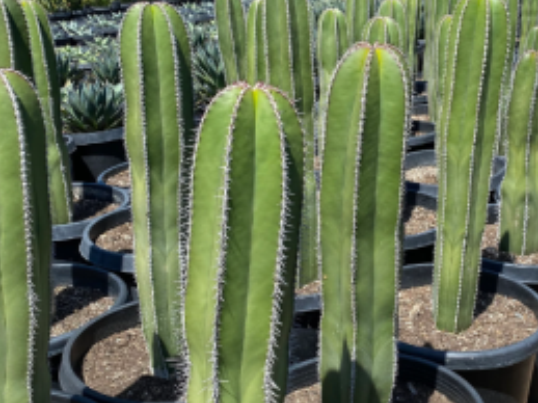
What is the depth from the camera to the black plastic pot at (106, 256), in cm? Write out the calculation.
Edges: (128, 205), (128, 277)
Physical span across the line of sight: about 27.4 cm
Apparent span = 277 - 205 = 72 px
Focal length: about 740 px
Distance = focal length * physical span / apparent span = 740 * 27.4 / 72 = 281.6 cm
